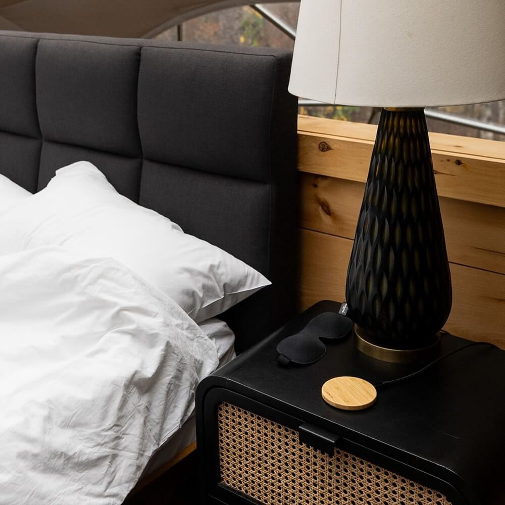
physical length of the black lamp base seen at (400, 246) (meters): 0.42
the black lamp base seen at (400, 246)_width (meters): 0.16
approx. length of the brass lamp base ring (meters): 0.15
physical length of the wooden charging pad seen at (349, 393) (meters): 0.09
